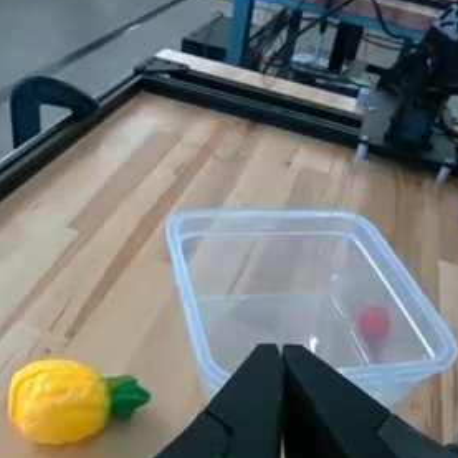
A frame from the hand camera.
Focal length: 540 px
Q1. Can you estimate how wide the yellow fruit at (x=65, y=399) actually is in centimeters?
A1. The yellow fruit at (x=65, y=399) has a width of 4 cm.

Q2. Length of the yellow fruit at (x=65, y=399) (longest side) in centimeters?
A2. From one end to the other, the yellow fruit at (x=65, y=399) is roughly 8 cm.

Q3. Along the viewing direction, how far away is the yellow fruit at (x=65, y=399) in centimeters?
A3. The yellow fruit at (x=65, y=399) has a depth from the camera of 30 cm.

